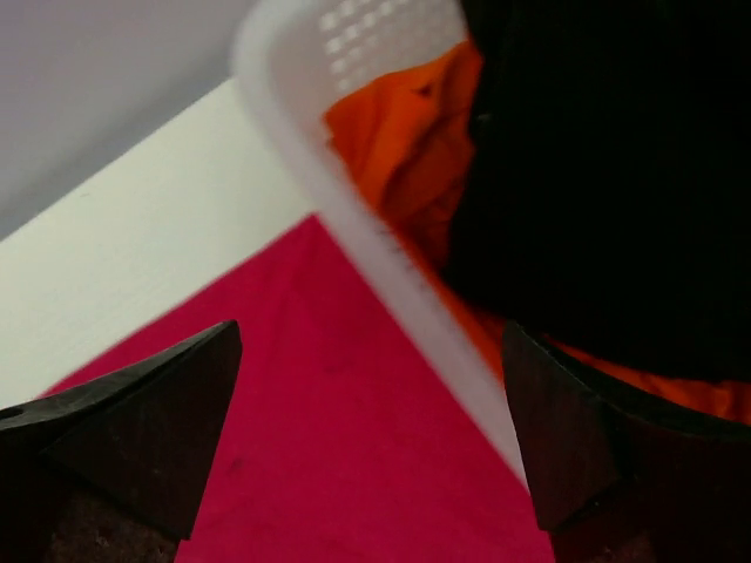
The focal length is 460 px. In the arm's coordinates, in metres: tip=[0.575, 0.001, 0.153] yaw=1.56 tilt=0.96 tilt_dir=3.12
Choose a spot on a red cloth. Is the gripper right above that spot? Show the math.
Red cloth: at (350, 460)
Spot straight below the gripper: (372, 327)
Gap right in the image ~ -0.013 m
Gap up in the image ~ -0.079 m
Image right, in the arm's axes = (cos(yaw), sin(yaw)) = (cos(1.56), sin(1.56)) = (0.011, 1.000)
Image up, in the arm's axes = (-sin(yaw), cos(yaw)) = (-1.000, 0.011)
Move = gap right * image right + gap up * image up = -0.013 * (0.011, 1.000) + (-0.079) * (-1.000, 0.011) = (0.079, -0.014) m
Goal = tip + move = (0.575, 0.001) + (0.079, -0.014) = (0.654, -0.013) m
Length of the move = sqrt(0.079**2 + (-0.014)**2) = 0.080 m
Lined up (within 0.02 m)? 0.080 >= 0.02, so no
